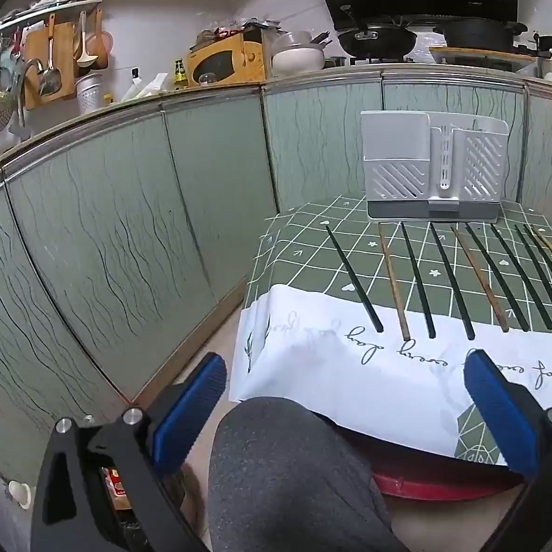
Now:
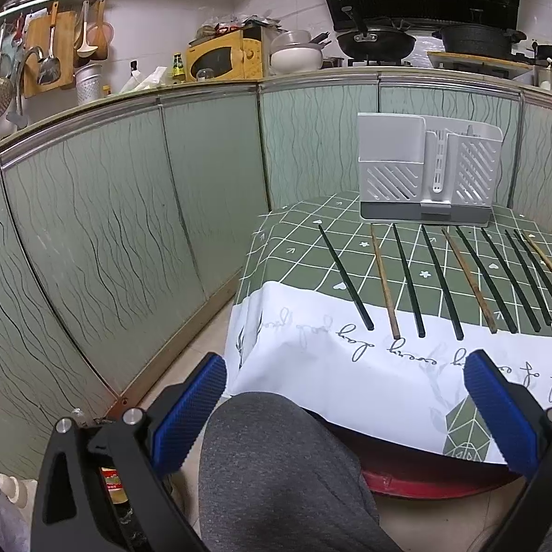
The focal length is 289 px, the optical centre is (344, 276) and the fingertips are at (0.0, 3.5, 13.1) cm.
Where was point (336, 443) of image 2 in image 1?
[346, 447]
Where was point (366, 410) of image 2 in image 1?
[376, 414]
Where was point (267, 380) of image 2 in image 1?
[276, 384]
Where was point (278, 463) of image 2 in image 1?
[286, 470]
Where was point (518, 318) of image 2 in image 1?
[530, 315]
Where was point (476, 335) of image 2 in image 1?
[487, 335]
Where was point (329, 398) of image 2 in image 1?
[339, 401]
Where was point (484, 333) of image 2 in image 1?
[495, 332]
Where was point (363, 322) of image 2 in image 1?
[372, 324]
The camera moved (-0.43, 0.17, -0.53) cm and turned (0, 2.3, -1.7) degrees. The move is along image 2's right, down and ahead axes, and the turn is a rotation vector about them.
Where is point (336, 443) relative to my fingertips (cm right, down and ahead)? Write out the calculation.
In image 1: (346, 447)
Lens distortion: too large to triangulate
Depth: about 23.7 cm
Right of the camera: about -0.8 cm
Down from the camera: about 15.5 cm
Offset = (right, down, depth) - fingertips = (-0.8, 15.5, 23.7) - (0.0, 3.5, 13.1) = (-0.8, 12.0, 10.6) cm
Between the fingers? no
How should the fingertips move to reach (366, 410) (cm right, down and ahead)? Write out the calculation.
In image 1: (376, 414)
Lens distortion: too large to triangulate
Depth: about 23.9 cm
Right of the camera: about 1.9 cm
Down from the camera: about 12.0 cm
Offset = (right, down, depth) - fingertips = (1.9, 12.0, 23.9) - (0.0, 3.5, 13.1) = (1.9, 8.5, 10.8) cm
Between the fingers? no
